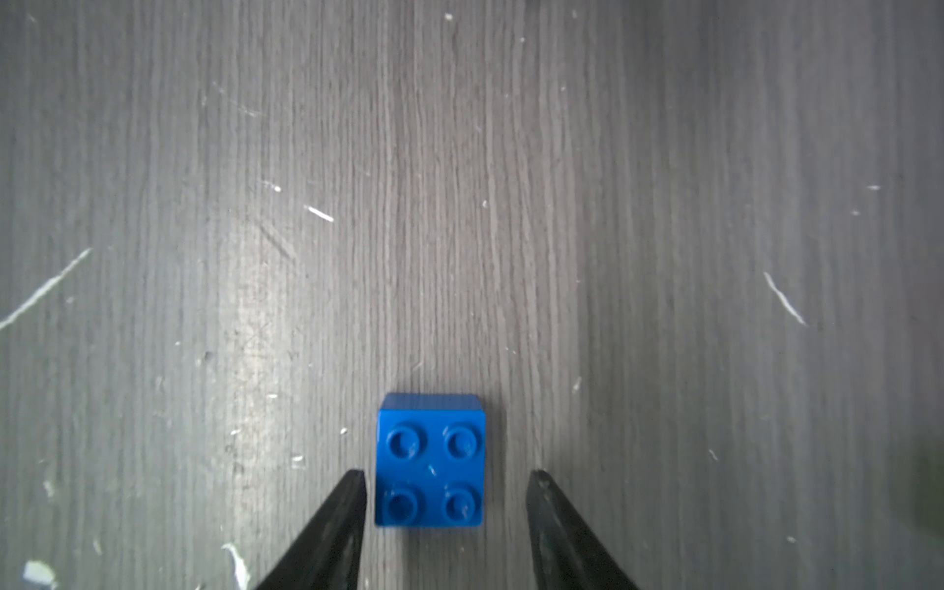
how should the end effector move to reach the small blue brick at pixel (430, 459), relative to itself left by 0.8 cm, up by 0.8 cm and forward by 0.2 cm
